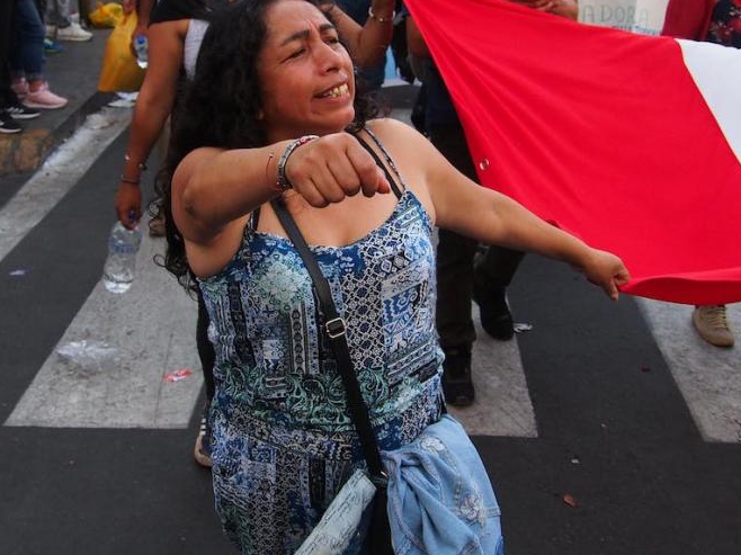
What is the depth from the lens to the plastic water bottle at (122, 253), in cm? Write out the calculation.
Edges: (127, 228), (114, 293)
Actual size across the line of sight ≈ 33.1 cm
Apparent size = sqrt((127 - 114)^2 + (293 - 228)^2) = 66 px
Focal length ≈ 1070 px
Distance from the camera = focal length * actual size / apparent size = 1070 * 33.1 / 66 = 536.6 cm
